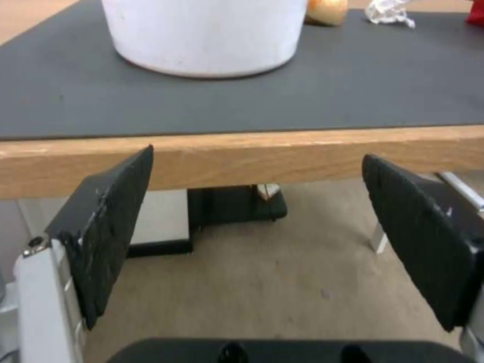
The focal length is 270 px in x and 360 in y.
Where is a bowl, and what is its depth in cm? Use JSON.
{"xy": [203, 17], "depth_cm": 19.9}
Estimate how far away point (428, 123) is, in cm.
19.8
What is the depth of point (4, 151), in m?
0.157
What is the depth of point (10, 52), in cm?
25.7
